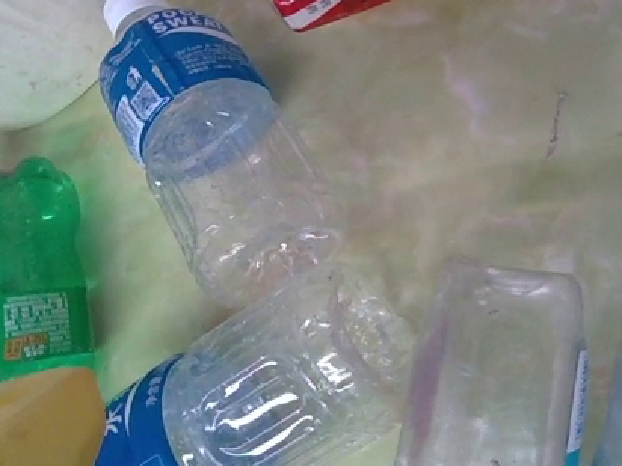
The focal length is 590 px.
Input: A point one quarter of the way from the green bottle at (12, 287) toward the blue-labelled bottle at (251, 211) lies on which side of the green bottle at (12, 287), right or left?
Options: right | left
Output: right
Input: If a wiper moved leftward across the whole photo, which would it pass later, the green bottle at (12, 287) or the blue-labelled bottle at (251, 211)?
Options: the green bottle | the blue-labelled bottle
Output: the green bottle
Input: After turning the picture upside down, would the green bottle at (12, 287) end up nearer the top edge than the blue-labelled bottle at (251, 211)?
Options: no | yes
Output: yes
